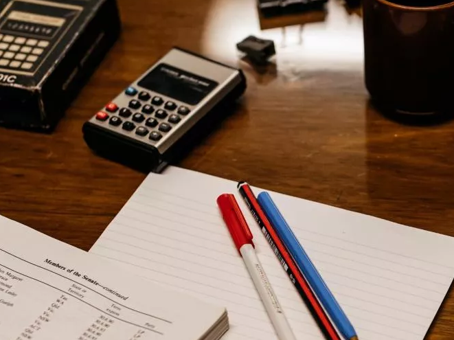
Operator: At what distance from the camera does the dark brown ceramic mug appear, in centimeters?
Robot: 69.9 centimeters
